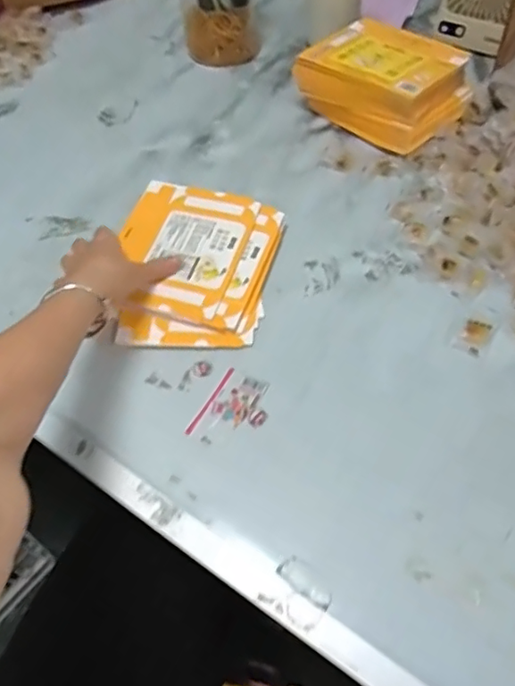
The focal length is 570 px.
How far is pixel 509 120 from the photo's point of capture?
0.66 m

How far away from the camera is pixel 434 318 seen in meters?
0.56

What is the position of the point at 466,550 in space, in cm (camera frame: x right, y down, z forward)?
(16.4, 16.3, 44.5)

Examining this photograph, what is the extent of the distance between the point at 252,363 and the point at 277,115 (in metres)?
0.39

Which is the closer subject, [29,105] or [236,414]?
[236,414]

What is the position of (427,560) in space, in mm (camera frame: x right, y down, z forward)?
(134, 170, 443)

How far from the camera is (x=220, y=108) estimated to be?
2.551ft

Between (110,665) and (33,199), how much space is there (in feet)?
1.77

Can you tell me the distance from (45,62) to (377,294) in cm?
65.7

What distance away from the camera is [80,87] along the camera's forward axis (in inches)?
32.84

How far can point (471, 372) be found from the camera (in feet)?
1.73

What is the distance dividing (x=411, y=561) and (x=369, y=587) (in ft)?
0.13

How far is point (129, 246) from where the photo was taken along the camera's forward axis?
61.9 cm

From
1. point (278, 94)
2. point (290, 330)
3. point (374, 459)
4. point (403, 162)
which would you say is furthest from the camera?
point (278, 94)

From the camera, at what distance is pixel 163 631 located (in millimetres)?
526

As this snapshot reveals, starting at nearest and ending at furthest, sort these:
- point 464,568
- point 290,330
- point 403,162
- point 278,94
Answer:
point 464,568
point 290,330
point 403,162
point 278,94

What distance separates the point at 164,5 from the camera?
94.5cm

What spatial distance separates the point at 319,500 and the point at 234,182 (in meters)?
0.41

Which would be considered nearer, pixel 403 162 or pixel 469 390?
pixel 469 390

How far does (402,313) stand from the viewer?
574mm

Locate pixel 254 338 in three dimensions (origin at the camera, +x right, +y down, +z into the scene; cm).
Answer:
(-0.3, -0.5, 56.9)

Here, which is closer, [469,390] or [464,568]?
[464,568]

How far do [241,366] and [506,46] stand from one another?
47.8 centimetres
